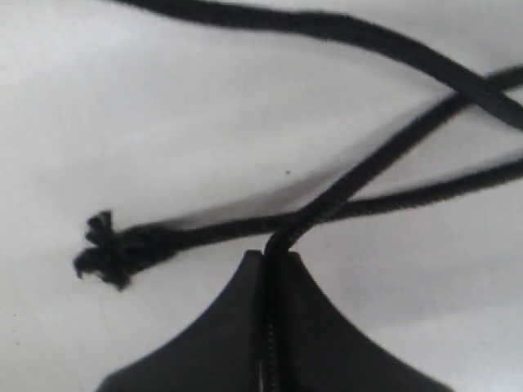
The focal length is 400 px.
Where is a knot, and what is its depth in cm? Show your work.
Location: (118, 255)
Edge pixels: (117, 289), (135, 226)
Apparent span = sqrt((135 - 117)^2 + (289 - 226)^2) = 66 px
Real span: about 2.5 cm
Distance = focal length * real span / apparent span = 400 * 2.5 / 66 = 15.2 cm
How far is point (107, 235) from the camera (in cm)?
14.6
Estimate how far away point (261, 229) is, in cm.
14.4
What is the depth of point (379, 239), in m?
0.148
